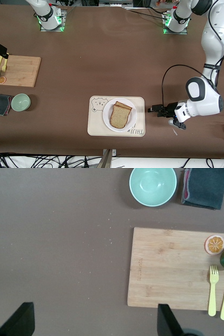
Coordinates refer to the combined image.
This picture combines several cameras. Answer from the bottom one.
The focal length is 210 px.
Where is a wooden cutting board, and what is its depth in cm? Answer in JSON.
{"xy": [180, 266], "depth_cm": 60.3}
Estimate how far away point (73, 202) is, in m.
0.585
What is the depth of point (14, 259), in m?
0.613
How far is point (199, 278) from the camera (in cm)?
60.9
